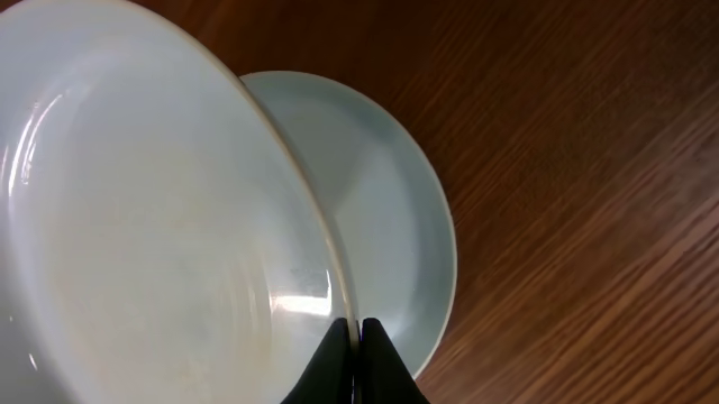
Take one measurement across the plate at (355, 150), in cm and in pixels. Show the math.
True size ≈ 14.9 cm
Edges: (313, 75), (441, 336)
Size in the image = √((441 - 313)² + (336 - 75)²) = 291 px
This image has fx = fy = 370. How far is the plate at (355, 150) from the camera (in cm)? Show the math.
Distance = focal length × true size / size in the image = 370 × 14.9 / 291 = 18.9 cm
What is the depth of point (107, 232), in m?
0.11
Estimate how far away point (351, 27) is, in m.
0.19
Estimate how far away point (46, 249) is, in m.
0.12
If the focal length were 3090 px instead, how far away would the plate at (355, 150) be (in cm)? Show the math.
Distance = focal length × true size / size in the image = 3090 × 14.9 / 291 = 158.2 cm
